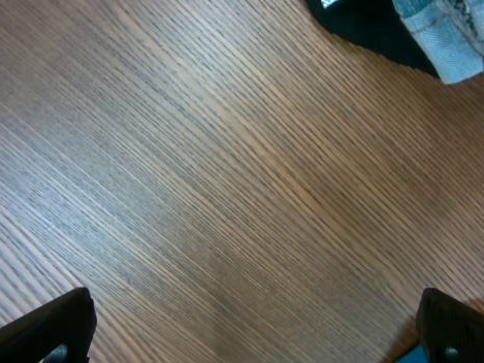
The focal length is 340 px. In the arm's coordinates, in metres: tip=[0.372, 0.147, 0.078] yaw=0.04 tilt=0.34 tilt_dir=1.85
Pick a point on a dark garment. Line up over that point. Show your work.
Dark garment: pixel (364, 21)
Spot straight below the gripper: (270, 228)
Error right in the picture ≈ 0.042 m
Error up in the picture ≈ 0.102 m
Picture right, in the arm's axes = (cos(yaw), sin(yaw)) = (cos(0.04), sin(0.04)) = (0.999, 0.040)
Picture up, in the arm's axes = (-sin(yaw), cos(yaw)) = (-0.040, 0.999)
Move = error right * picture right + error up * picture up = 0.042 * (0.999, 0.040) + 0.102 * (-0.040, 0.999) = (0.038, 0.104) m
Target = tip + move = (0.372, 0.147) + (0.038, 0.104) = (0.410, 0.251) m
Distance to move = sqrt(0.038^2 + 0.104^2) = 0.111 m
Lined up before moving (within 0.02 m)? 0.111 >= 0.02, so no
